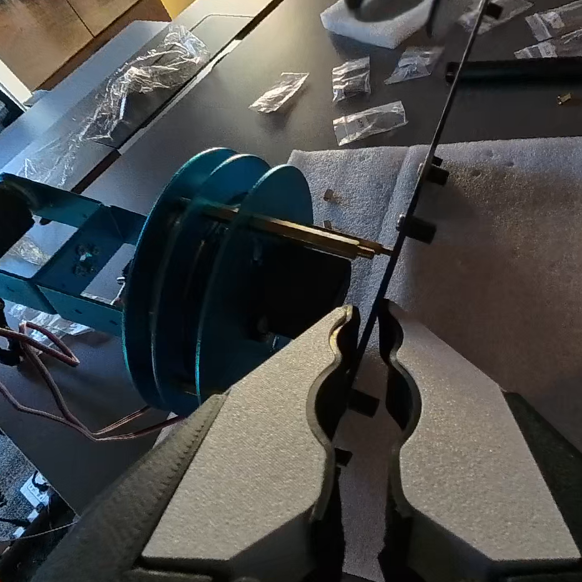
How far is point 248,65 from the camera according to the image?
0.572 meters

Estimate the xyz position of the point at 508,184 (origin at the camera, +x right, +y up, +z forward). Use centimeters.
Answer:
(15.7, 7.4, 30.8)

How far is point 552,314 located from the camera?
23.7 cm

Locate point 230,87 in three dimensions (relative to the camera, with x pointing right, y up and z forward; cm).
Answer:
(-5.8, 22.1, 55.7)

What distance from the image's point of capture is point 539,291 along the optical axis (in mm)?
249

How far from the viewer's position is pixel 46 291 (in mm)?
221

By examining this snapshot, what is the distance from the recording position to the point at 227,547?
0.064m

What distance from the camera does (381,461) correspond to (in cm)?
22.9

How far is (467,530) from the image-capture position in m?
0.060

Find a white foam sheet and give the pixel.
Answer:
(558,277)

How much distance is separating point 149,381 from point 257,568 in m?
0.127

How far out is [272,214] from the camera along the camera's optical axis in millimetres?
190

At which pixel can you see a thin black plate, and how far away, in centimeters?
(417,191), 16.9 centimeters
